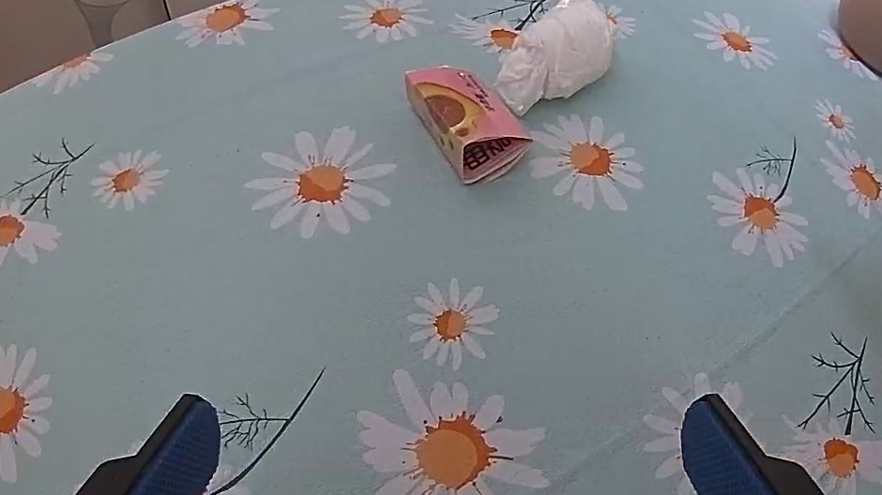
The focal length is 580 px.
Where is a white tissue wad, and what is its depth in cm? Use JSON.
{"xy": [561, 53], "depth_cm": 27.7}
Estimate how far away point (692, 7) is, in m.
0.377
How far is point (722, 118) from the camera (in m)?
0.313
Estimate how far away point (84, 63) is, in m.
0.305
